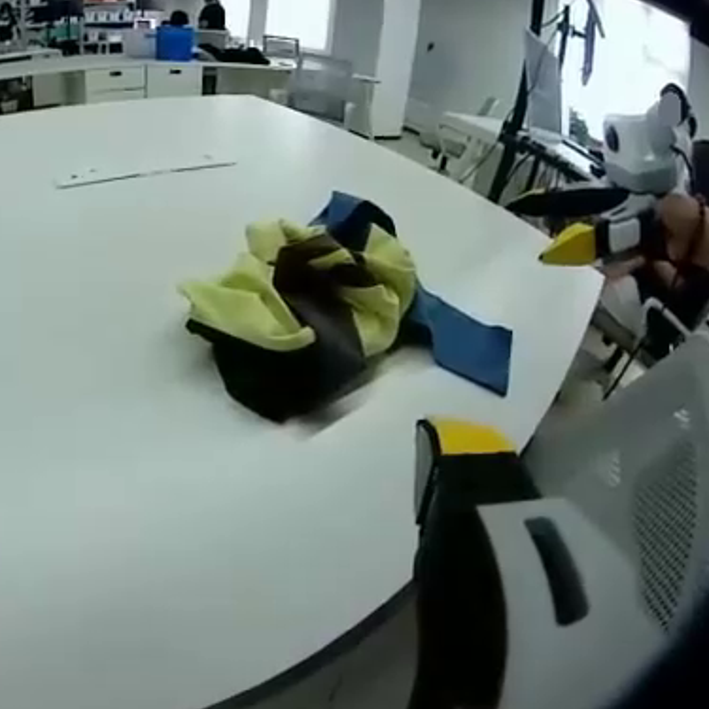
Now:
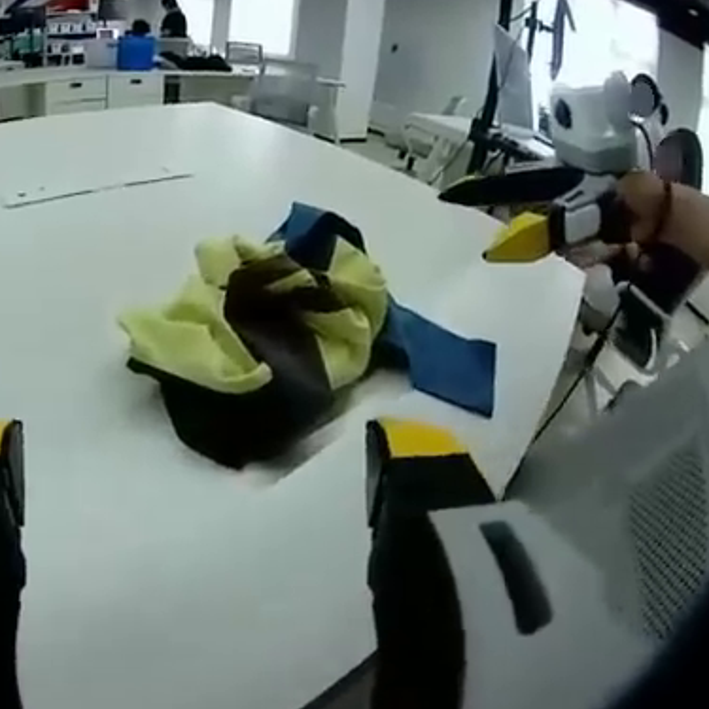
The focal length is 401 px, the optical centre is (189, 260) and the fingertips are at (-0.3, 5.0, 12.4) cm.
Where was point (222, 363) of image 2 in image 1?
[271, 325]
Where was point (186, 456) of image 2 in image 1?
[235, 411]
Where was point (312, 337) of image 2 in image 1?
[349, 310]
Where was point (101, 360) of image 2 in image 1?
[157, 327]
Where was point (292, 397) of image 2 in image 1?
[331, 359]
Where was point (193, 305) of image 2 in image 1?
[246, 275]
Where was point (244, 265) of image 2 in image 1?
[290, 243]
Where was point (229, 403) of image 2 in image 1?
[277, 360]
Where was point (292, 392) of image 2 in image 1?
[331, 354]
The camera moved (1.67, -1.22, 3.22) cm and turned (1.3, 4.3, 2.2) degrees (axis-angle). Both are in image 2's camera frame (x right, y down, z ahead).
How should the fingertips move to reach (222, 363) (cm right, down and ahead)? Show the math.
In image 1: (271, 325)
Lens distortion: small
Corrected for the turn = (271, 325) rotated by (-1.3, -4.3, -2.2) degrees = (243, 331)
Disparity in y = 331 − 363 = -32 px
Pixels from centre = 331 − 260 = 71 px
Depth = (focal length × move down − pixels from centre × move ahead) / disparity = (401 × (-1.22) − 71 × 3.22) / (-32) = (-489.22 − 228.62) / (-32) = -717.84 / (-32) = 22.4 cm
Right of the camera ≈ 1.8 cm
Down from the camera ≈ 5.9 cm
From the fingertips = (right, down, depth) − fingertips = (1.8, 5.9, 22.4) − (-0.3, 5.0, 12.4) = (2.1, 0.9, 10.0) cm
Between the fingers? no
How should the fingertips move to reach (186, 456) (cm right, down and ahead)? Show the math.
In image 1: (235, 411)
Lens distortion: too large to triangulate
Estimated depth ≈ 21.6 cm
Right of the camera ≈ -0.2 cm
Down from the camera ≈ 11.6 cm
From the fingertips = (right, down, depth) − fingertips = (-0.2, 11.6, 21.6) − (-0.3, 5.0, 12.4) = (0.1, 6.6, 9.2) cm
Between the fingers? no
